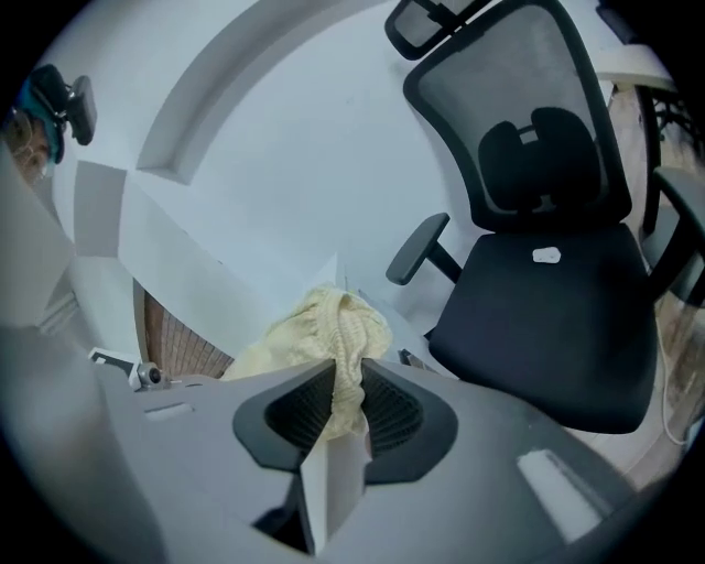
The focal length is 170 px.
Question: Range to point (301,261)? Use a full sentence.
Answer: Point (301,261) appears at a camera distance of 59.8 cm.

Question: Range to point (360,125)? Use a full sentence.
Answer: Point (360,125) appears at a camera distance of 40.9 cm.

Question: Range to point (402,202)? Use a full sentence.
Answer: Point (402,202) appears at a camera distance of 52.7 cm.

